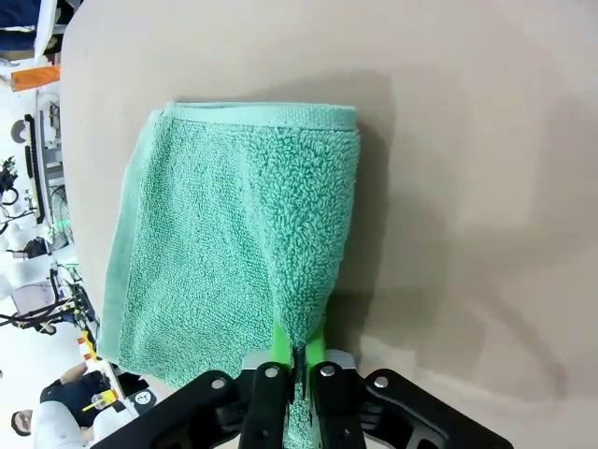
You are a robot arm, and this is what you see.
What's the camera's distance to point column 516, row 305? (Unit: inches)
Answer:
Approximately 3.8 inches.
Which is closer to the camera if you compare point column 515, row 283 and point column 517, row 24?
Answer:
Point column 517, row 24.
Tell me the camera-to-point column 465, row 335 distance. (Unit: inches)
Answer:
Approximately 4.5 inches.
